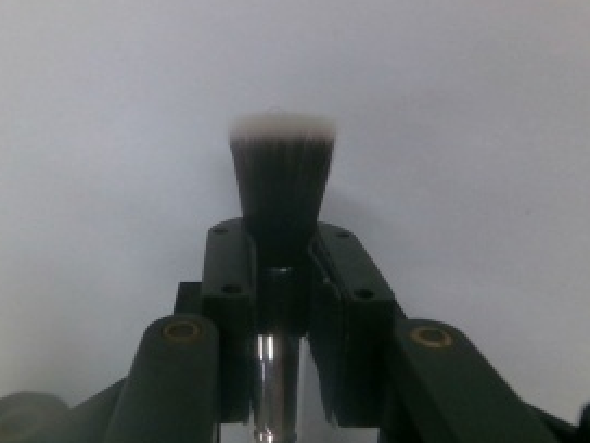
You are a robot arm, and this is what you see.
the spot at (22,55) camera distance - 5.4in
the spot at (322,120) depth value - 5.4in
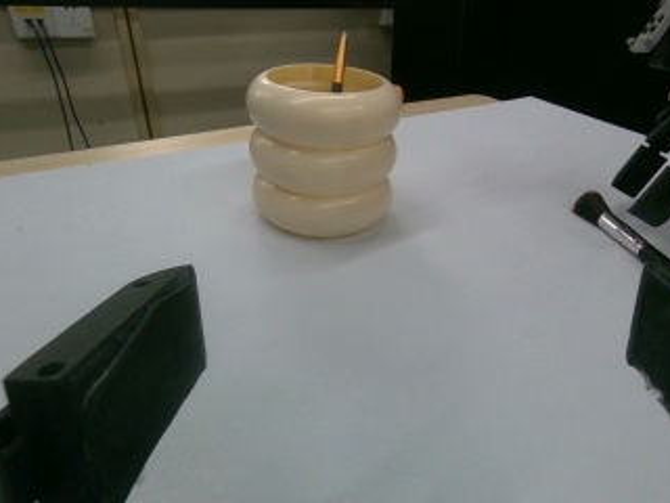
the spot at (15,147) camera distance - 50.7in
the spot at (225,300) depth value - 10.4in
